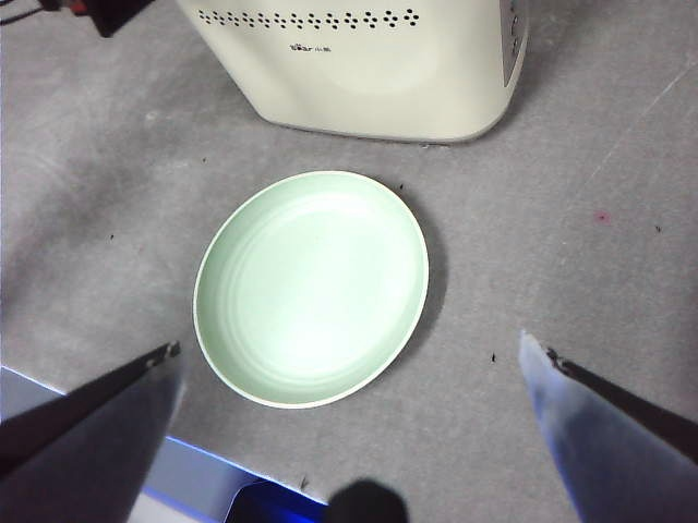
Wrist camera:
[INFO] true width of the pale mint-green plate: 7.8 in
